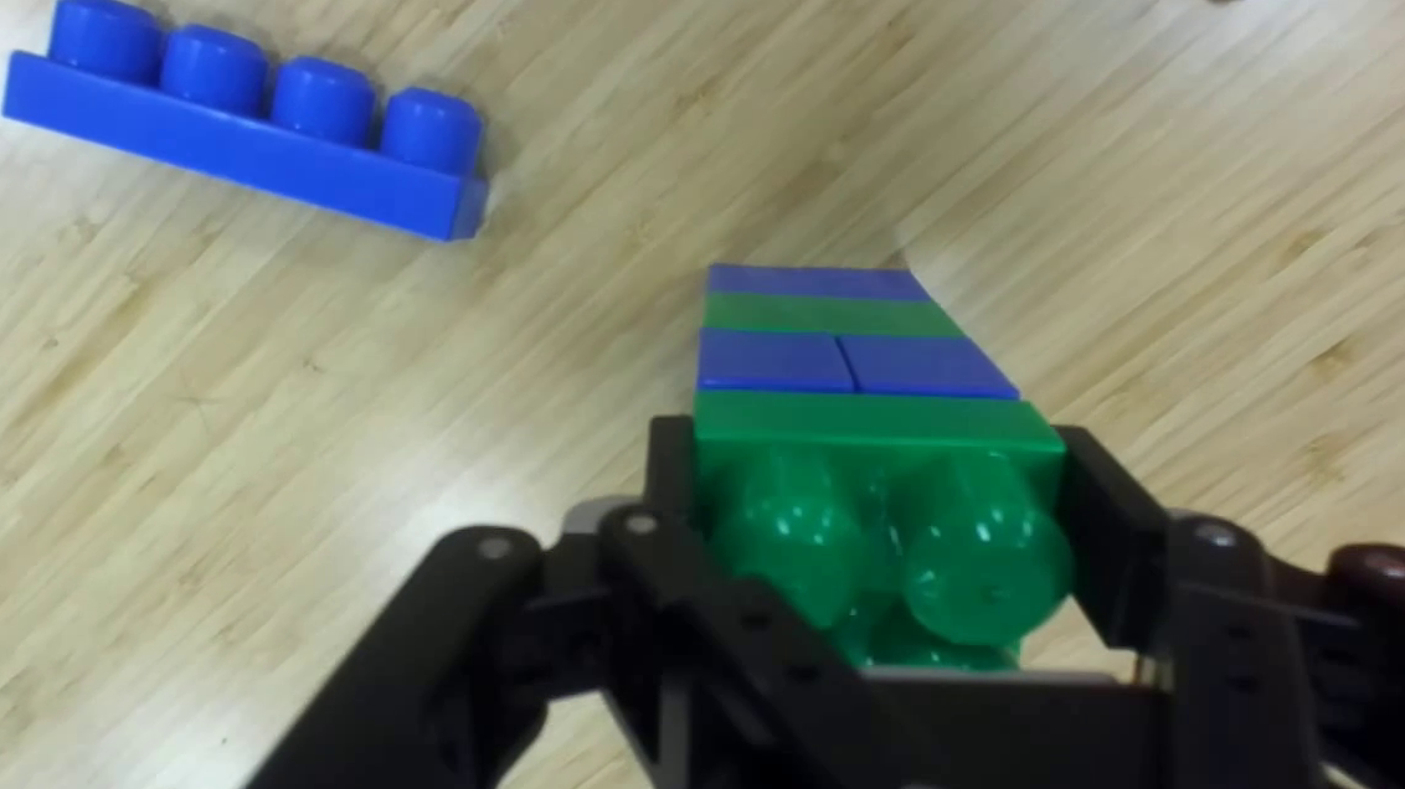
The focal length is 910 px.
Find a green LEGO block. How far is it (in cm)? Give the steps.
Location: (737, 309)
Edges: (706, 310), (952, 320)
Apparent size = √((952 − 706)² + (320 − 310)²) = 246 px
Physical size ≈ 6.1 cm
Distance from the camera = focal length × physical size ÷ apparent size = 910 × 6.1 ÷ 246 = 22.6 cm
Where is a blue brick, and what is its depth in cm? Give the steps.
Location: (758, 361)
Edges: (699, 358), (844, 362)
Apparent size = √((844 − 699)² + (362 − 358)²) = 145 px
Physical size ≈ 3.0 cm
Distance from the camera = focal length × physical size ÷ apparent size = 910 × 3.0 ÷ 145 = 18.8 cm
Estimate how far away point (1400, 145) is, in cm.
27.4
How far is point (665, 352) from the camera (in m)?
0.301
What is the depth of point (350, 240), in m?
0.293
